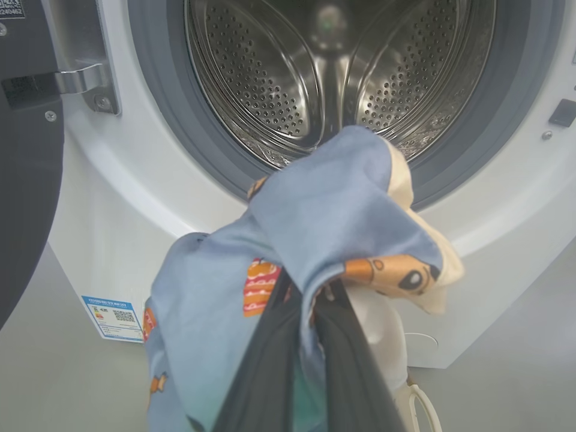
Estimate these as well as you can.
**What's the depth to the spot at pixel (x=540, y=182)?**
26.2 centimeters, roughly.

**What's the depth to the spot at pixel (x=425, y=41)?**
43.3 centimeters, roughly.

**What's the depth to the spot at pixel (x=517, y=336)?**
57.4 centimeters, roughly.

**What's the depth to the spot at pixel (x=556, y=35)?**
19.5 centimeters, roughly.

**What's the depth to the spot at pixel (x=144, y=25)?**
21.3 centimeters, roughly.

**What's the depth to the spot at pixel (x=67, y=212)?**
31.2 centimeters, roughly.

